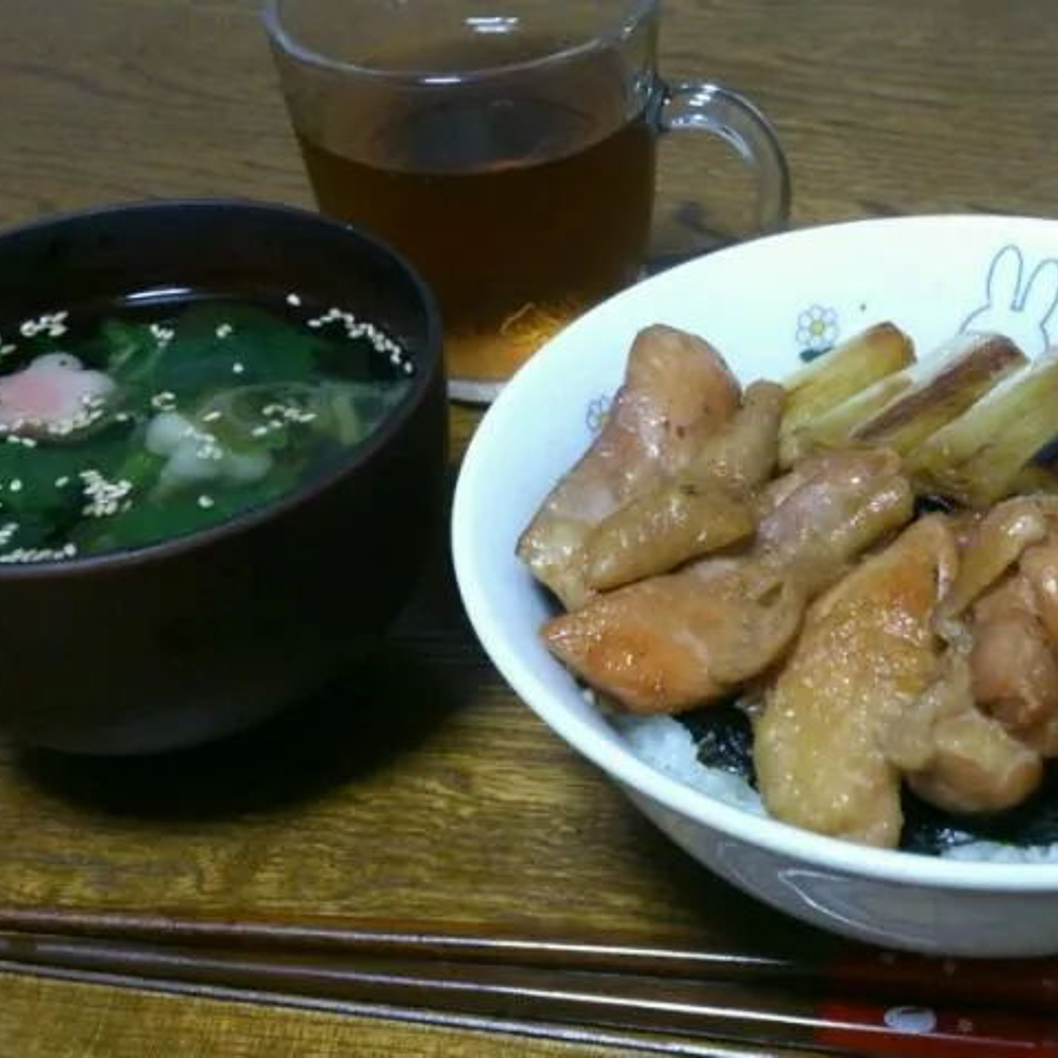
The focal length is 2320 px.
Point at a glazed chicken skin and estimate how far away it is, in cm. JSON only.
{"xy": [732, 594], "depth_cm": 34.7}
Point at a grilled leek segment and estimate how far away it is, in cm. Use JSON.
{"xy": [913, 395], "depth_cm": 38.7}
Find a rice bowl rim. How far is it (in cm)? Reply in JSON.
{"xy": [937, 867], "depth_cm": 29.2}
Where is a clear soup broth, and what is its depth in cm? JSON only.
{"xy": [117, 428], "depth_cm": 38.9}
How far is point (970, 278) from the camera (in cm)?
40.9
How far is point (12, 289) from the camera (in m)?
0.399
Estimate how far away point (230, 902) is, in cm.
36.1
